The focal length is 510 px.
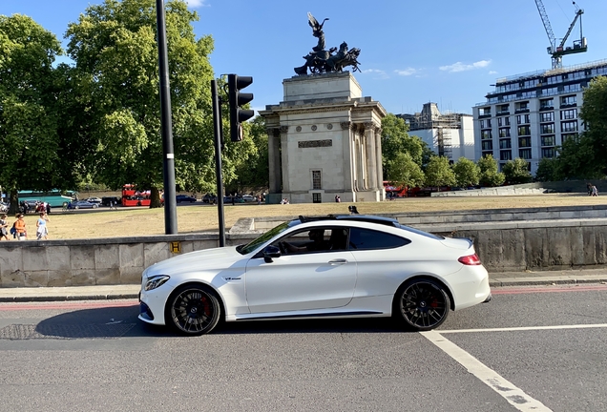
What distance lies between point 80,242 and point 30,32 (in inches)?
1488

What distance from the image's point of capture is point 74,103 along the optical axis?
41750mm

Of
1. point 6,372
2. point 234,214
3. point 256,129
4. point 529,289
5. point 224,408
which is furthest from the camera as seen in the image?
point 256,129

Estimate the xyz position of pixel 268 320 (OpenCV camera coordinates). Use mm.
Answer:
(-517, 1705, 7562)

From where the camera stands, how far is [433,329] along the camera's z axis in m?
7.11

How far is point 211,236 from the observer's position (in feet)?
37.9

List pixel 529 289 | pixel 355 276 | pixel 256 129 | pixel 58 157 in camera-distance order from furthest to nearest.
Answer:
1. pixel 256 129
2. pixel 58 157
3. pixel 529 289
4. pixel 355 276

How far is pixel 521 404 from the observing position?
4465 mm

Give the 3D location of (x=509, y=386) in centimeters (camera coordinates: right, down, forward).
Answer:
(198, 174, 492)

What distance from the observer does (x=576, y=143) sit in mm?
73250

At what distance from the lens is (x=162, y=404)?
4.62 metres

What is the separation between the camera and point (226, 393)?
16.1 feet

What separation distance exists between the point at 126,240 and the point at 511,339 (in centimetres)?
846

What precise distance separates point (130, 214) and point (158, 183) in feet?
20.0

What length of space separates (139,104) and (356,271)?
3614 centimetres

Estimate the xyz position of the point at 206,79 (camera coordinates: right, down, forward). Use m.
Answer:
(-8.17, -10.67, 43.03)

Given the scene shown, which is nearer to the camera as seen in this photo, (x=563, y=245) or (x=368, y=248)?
(x=368, y=248)

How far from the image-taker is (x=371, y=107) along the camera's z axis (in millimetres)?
50500

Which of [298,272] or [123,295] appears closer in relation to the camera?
[298,272]

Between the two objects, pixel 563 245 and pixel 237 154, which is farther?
pixel 237 154

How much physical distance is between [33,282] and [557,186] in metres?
78.2

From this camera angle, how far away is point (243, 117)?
34.1 feet

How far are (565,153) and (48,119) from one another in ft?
219
